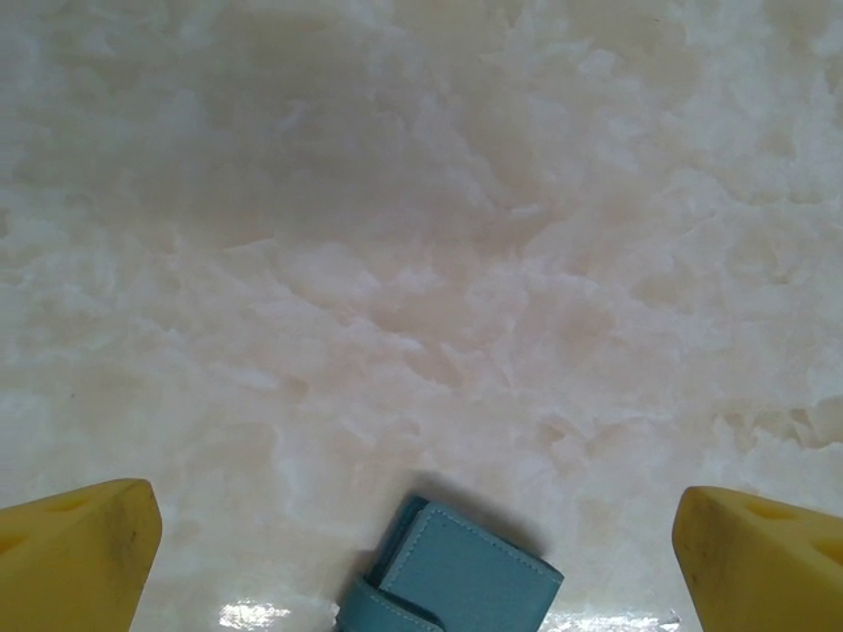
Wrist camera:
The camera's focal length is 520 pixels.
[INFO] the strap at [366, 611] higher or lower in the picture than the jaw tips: lower
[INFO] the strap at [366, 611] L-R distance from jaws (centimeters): left 2.0
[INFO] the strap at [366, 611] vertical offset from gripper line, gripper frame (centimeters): down 12.7
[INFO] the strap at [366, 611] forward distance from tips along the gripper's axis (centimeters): 6.7
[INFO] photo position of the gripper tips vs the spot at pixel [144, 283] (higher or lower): lower
